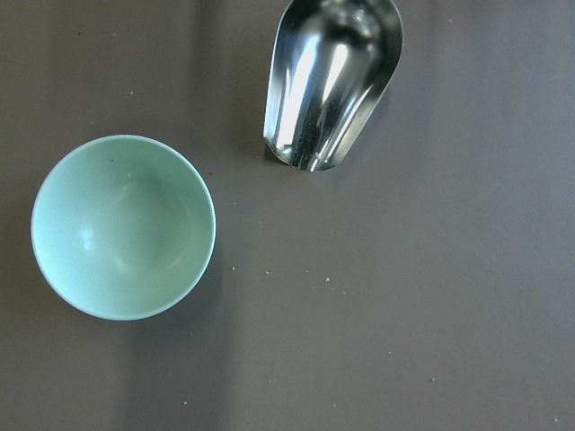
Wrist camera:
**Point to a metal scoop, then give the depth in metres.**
(x=331, y=80), 0.336 metres

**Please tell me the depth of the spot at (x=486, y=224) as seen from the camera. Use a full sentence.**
In this image, the depth of the spot at (x=486, y=224) is roughly 0.353 metres.

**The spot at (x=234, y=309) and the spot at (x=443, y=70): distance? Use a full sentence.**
Measured point to point, the spot at (x=234, y=309) and the spot at (x=443, y=70) are 0.271 metres apart.

